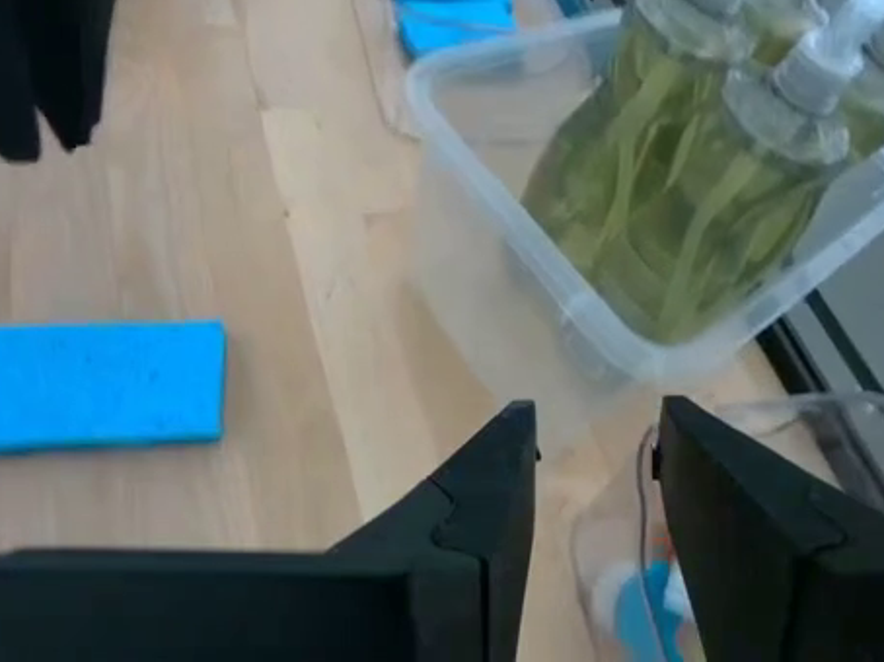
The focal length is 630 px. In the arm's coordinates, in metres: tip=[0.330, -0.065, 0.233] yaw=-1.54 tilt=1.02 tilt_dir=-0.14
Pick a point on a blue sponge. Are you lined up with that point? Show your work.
Blue sponge: pixel (84, 386)
Where the gripper would land if it went straight down: (418, 641)
Gap right in the image ~ -0.173 m
Gap up in the image ~ 0.096 m
Image right, in the arm's axes = (cos(yaw), sin(yaw)) = (cos(-1.54), sin(-1.54)) = (0.031, -1.000)
Image up, in the arm's axes = (-sin(yaw), cos(yaw)) = (1.000, 0.031)
Move = gap right * image right + gap up * image up = -0.173 * (0.031, -1.000) + 0.096 * (1.000, 0.031) = (0.091, 0.176) m
New position = tip + move = (0.330, -0.065) + (0.091, 0.176) = (0.421, 0.111) m
Distance to move = sqrt(0.091**2 + 0.176**2) = 0.198 m
Lined up (within 0.02 m)? 0.198 >= 0.02, so no
